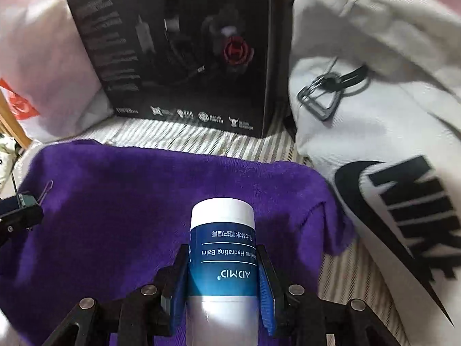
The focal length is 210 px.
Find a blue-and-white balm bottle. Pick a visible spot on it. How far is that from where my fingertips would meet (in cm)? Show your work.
Where the fingertips would meet: pixel (224, 254), depth: about 12.9 cm
Blue-and-white balm bottle: pixel (222, 313), depth: about 8.0 cm
Ahead = object depth - fingertip depth = 8.0 - 12.9 = -4.9 cm
Right of the fingertips: about -0.1 cm
Down from the fingertips: about 1.3 cm
Distance = sqrt(ahead^2 + right^2 + down^2) = sqrt((-4.9)^2 + (-0.1)^2 + 1.3^2) = 5.1 cm
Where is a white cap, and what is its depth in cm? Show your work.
Position in the image: (217, 209)
Opposite edges: (191, 213), (253, 213)
Apparent size = 253 - 191 = 62 px
Actual size: about 3.2 cm
Distance from the camera = focal length * actual size / apparent size = 210 * 3.2 / 62 = 10.8 cm
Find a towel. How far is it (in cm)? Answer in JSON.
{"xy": [117, 207], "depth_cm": 18.1}
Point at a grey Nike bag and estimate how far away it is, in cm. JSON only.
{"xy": [377, 163], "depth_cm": 10.2}
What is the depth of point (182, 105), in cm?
21.2
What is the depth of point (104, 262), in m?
0.15
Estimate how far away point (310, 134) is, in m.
0.16
